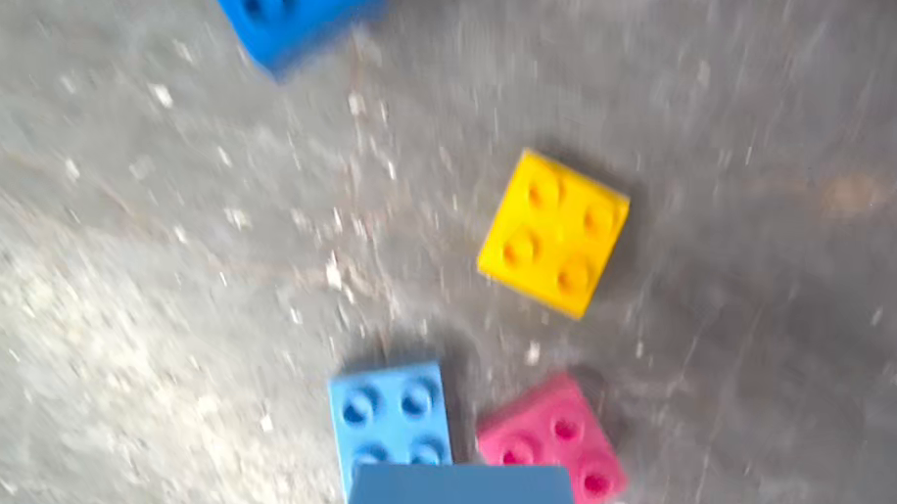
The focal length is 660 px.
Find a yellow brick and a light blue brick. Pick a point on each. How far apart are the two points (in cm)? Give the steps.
Yellow brick: pixel (560, 219), depth ≈ 17.9 cm
Light blue brick: pixel (391, 403), depth ≈ 18.4 cm
Difference in the image plane ≈ 6.6 cm
Depth difference = 18.4 - 17.9 = 0.5 cm
Total distance = √(difference in the image plane² + depth difference²) = √(6.6² + 0.5²) = 6.6 cm
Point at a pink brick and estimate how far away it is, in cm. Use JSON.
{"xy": [547, 432], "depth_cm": 18.2}
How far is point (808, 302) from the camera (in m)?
0.198
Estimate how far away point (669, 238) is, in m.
0.198
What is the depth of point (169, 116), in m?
0.197
